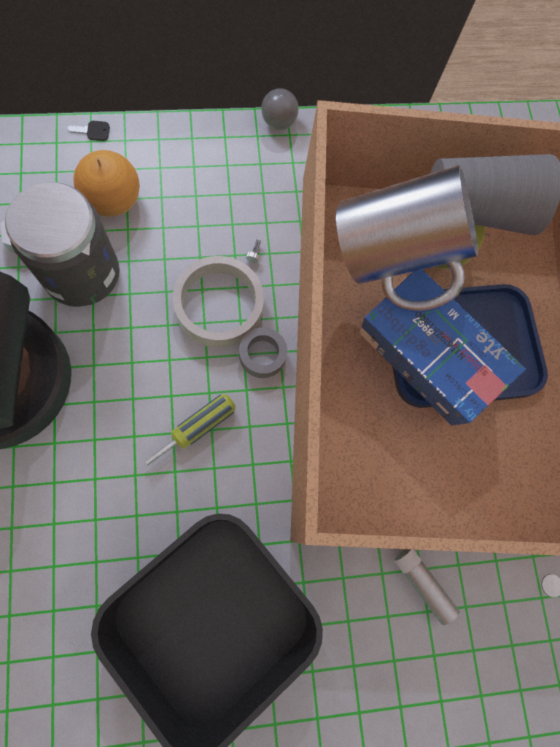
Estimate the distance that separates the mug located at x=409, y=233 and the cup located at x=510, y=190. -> 11.9 centimetres
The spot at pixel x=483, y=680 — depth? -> 51.1 centimetres
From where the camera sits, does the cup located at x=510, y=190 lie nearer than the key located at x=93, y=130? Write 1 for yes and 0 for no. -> 1
